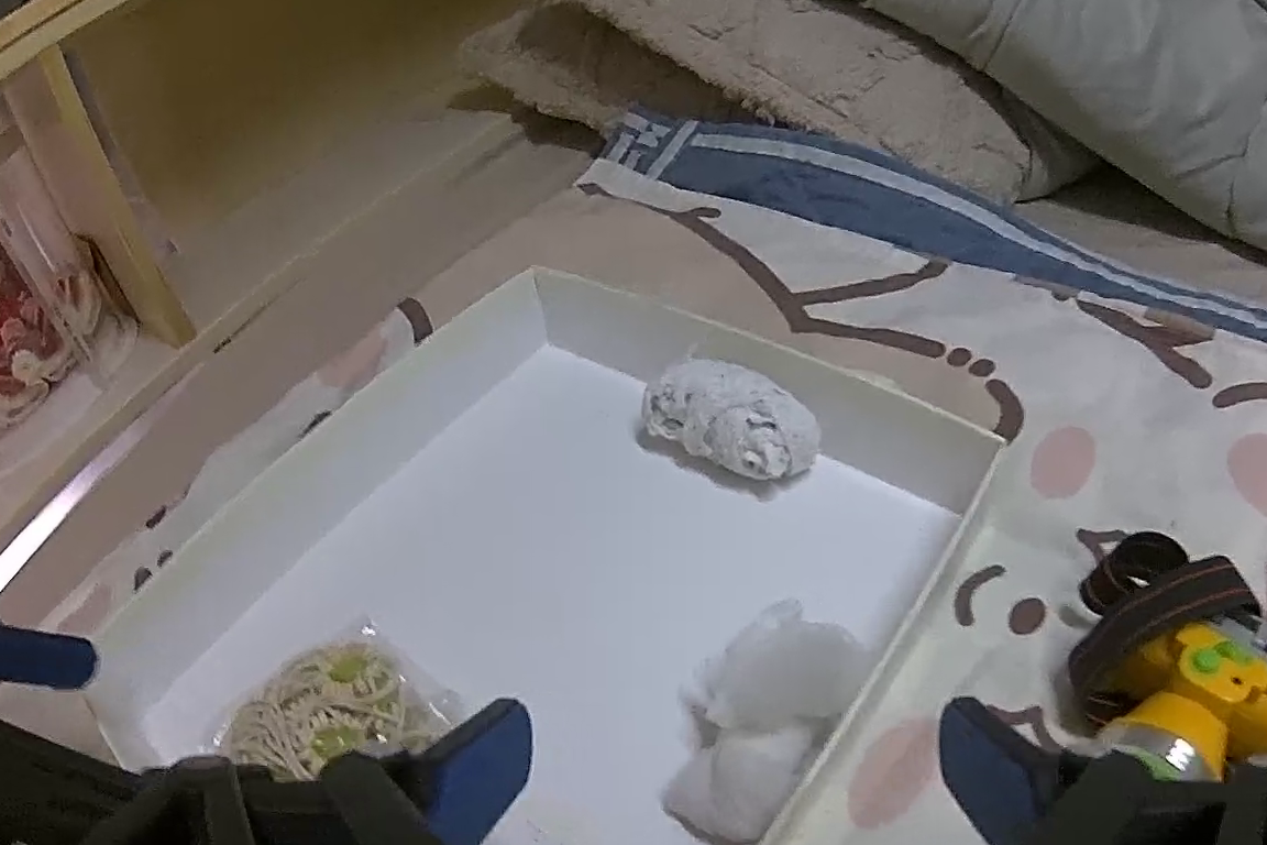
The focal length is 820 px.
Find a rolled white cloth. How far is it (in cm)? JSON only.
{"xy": [730, 416], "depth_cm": 35.0}
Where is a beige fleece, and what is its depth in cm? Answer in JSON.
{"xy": [725, 41], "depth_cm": 50.2}
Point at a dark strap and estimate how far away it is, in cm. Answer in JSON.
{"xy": [1161, 618], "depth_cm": 25.3}
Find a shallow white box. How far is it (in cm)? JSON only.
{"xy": [966, 526], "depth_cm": 29.6}
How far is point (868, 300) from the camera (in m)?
0.446
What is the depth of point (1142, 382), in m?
0.377
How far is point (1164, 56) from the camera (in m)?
0.432
